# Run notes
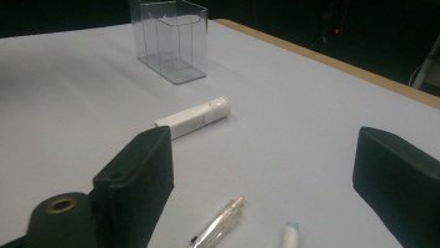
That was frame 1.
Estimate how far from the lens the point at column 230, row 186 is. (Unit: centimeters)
approximately 24.7 cm
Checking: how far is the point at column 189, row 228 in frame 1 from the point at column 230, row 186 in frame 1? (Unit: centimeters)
approximately 5.5 cm
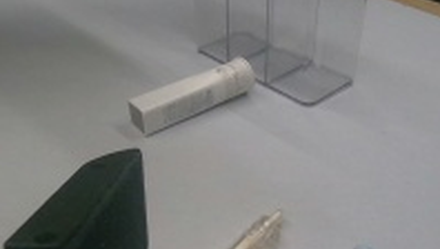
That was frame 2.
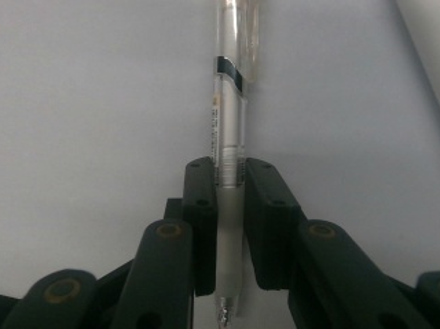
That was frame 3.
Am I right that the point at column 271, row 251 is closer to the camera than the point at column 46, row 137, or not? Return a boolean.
true
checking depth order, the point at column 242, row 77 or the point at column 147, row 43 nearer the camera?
the point at column 242, row 77
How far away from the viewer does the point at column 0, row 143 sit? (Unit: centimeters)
approximately 11.6 cm
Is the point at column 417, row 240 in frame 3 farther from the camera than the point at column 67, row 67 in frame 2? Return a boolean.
false
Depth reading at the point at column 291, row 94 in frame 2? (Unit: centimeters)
approximately 35.1 cm
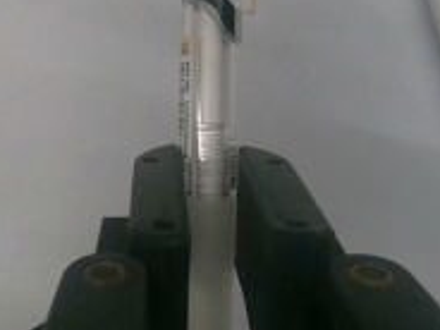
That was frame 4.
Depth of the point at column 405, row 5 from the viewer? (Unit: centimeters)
approximately 16.0 cm
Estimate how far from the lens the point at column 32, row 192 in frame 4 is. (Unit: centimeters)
approximately 16.1 cm
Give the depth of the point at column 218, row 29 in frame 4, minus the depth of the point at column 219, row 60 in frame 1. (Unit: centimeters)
-41.1 cm
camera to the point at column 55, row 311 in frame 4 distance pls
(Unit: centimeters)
approximately 5.9 cm
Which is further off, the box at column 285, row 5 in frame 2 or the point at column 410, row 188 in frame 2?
the box at column 285, row 5 in frame 2
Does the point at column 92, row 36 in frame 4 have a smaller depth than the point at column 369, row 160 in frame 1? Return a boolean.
false
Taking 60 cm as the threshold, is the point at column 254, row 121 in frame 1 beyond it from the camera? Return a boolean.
false
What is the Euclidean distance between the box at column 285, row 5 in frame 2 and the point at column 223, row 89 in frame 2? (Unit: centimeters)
approximately 7.0 cm
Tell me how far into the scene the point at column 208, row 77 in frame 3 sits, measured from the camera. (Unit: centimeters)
approximately 10.9 cm
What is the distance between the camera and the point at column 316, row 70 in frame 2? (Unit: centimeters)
approximately 33.2 cm
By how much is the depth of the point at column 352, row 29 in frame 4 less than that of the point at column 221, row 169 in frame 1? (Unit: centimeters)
10.3 cm
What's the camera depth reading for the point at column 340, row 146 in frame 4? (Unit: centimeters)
approximately 15.9 cm
